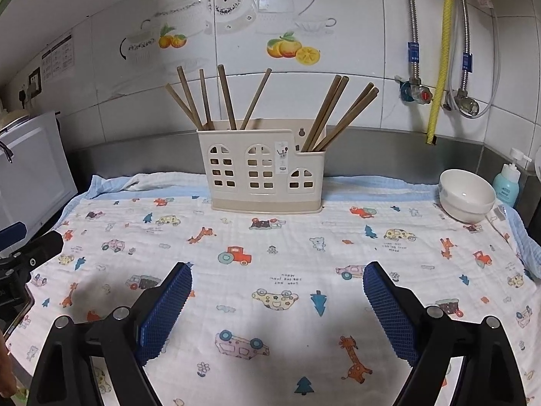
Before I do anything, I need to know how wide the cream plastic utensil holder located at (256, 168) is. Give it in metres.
roughly 0.187 m
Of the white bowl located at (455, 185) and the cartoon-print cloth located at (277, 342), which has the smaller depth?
The cartoon-print cloth is closer.
